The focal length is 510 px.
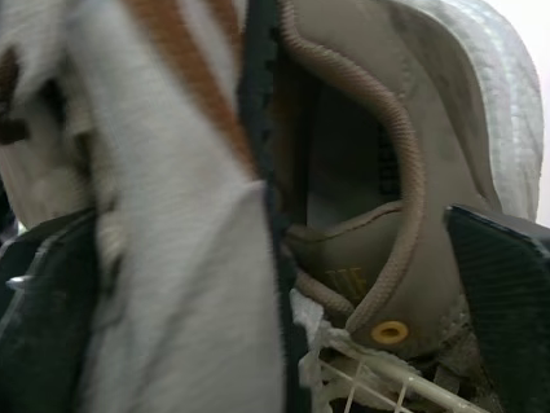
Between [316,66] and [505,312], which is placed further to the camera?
[316,66]

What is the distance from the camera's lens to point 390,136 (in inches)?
4.83

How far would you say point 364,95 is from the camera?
12.4 cm

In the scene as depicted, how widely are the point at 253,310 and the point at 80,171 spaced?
0.037 m

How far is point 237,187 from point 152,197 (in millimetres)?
13

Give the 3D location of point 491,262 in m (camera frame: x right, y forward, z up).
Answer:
(0.036, 0.088, -0.009)

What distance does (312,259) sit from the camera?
13.0 centimetres

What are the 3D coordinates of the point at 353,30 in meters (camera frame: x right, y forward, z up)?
(0.019, 0.122, 0.043)

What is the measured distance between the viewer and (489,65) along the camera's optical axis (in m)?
0.145

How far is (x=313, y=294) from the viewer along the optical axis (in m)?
0.127

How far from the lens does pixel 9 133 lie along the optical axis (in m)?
0.083

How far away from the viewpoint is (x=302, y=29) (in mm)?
120

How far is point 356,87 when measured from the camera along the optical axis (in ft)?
0.409

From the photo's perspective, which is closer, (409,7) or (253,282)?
(253,282)

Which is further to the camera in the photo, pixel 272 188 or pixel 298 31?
pixel 298 31

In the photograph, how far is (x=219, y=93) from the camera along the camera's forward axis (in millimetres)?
83

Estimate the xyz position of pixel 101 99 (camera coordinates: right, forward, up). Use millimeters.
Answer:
(-27, 74, 16)

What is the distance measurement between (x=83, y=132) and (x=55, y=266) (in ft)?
0.072

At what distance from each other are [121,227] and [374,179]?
3.33 inches

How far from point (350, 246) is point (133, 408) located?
0.230ft

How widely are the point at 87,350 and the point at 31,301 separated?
15 mm
